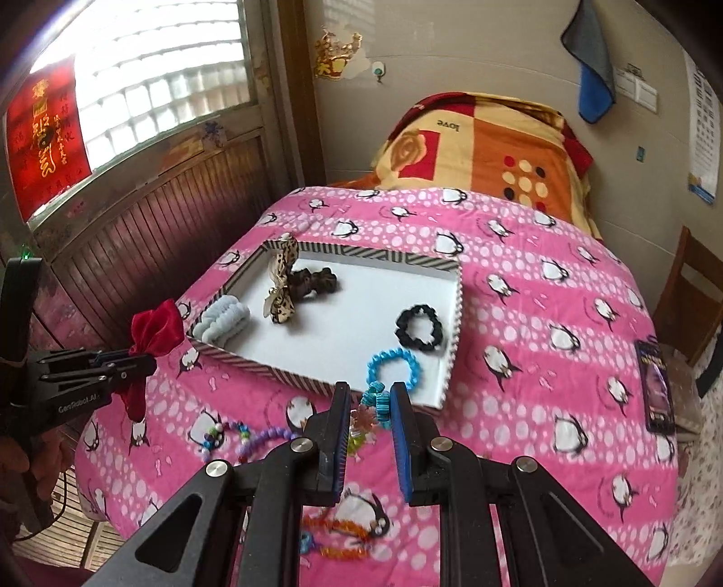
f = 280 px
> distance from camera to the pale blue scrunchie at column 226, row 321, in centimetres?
32.8 cm.
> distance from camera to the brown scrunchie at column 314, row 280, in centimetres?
38.7 cm.
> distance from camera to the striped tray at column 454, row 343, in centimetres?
28.4 cm.
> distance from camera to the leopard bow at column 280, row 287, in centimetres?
39.0 cm.
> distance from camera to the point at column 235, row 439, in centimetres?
25.7 cm.
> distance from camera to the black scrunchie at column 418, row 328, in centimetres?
34.1 cm.
